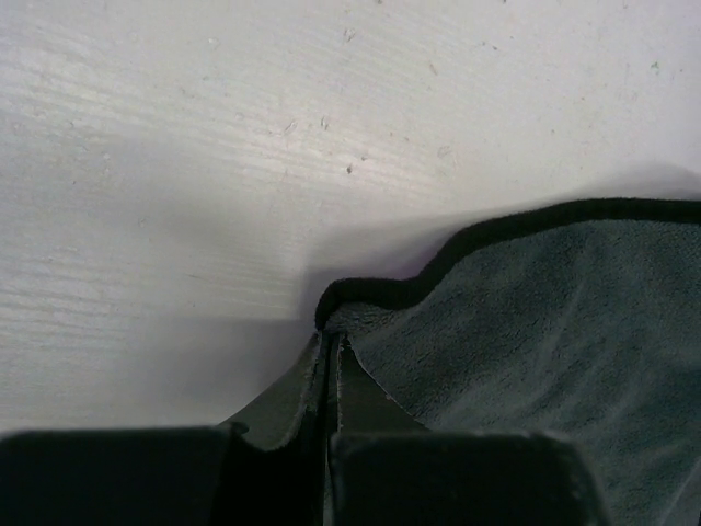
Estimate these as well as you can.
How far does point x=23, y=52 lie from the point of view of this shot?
0.114 m

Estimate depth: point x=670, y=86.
0.202 m

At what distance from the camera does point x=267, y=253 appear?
0.149 m

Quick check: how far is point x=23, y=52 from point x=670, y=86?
0.257 m

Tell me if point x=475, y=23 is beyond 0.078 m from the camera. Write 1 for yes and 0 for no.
1

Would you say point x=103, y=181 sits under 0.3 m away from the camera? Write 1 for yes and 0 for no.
1

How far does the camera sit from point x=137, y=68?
0.124 m

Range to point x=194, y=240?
0.139 m

